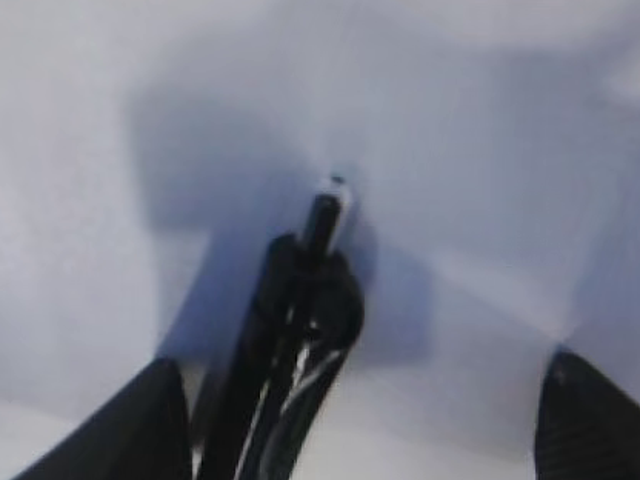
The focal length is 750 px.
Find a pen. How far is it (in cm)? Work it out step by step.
Location: (305, 316)
Edges: (224, 390), (313, 419)
Span in pixels = √((313 − 224)² + (419 − 390)²) = 94 px
Real span ≈ 1.4 cm
Depth = focal length × real span / span in pixels = 750 × 1.4 / 94 = 11.2 cm
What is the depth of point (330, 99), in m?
0.100
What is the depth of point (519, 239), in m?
0.108
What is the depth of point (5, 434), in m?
0.127
